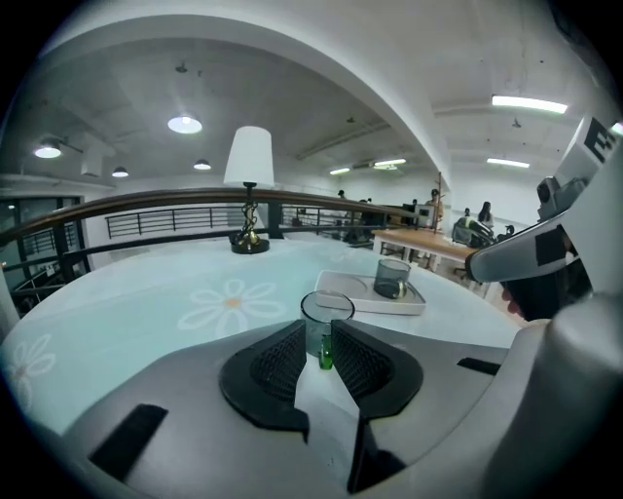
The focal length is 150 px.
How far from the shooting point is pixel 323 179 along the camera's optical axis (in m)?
5.74

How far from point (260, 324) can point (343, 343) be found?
119mm

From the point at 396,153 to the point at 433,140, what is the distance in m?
2.17

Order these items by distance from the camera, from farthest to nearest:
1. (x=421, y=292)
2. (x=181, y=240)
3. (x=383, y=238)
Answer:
(x=383, y=238) > (x=181, y=240) > (x=421, y=292)

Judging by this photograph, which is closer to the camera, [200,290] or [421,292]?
[200,290]

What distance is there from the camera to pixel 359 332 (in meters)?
0.08

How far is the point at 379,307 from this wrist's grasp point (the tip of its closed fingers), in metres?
0.12

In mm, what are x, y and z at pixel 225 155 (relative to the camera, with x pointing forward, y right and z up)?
(3688, -2768, 2879)

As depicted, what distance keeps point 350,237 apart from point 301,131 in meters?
3.16

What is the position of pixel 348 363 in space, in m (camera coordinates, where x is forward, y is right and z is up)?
(0.083, 0.022, -0.076)

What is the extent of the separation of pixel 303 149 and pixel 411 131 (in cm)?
392.1

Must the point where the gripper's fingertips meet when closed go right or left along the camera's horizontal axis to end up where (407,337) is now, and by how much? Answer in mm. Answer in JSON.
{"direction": "right", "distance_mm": 44}

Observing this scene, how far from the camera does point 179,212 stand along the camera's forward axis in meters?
3.48

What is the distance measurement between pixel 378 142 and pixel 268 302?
5.07 meters

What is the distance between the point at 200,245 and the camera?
1.507 feet

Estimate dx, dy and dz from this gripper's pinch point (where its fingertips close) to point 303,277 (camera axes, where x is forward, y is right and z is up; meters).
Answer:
(0.194, -0.033, -0.006)

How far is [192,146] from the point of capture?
112.91 inches

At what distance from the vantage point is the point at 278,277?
11.55 inches

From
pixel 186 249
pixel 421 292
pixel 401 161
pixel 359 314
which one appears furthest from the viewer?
pixel 401 161

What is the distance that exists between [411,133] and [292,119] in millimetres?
2717

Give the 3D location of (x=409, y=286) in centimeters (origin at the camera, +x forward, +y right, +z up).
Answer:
(24.9, 17.8, -7.0)

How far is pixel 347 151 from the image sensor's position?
444.5 centimetres

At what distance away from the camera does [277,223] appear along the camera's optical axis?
2.740 feet

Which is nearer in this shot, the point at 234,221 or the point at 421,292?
the point at 421,292

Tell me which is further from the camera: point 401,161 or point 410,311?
point 401,161

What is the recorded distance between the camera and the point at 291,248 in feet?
1.70

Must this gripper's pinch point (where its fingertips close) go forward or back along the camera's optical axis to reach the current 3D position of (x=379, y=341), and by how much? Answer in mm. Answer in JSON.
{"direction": "back", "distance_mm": 40}
